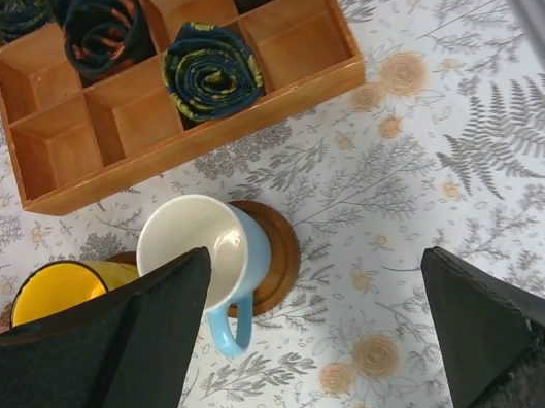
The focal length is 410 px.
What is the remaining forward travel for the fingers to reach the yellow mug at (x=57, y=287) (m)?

0.083m forward.

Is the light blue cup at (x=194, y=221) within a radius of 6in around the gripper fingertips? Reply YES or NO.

NO

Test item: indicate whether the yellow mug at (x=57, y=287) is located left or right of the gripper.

Left.

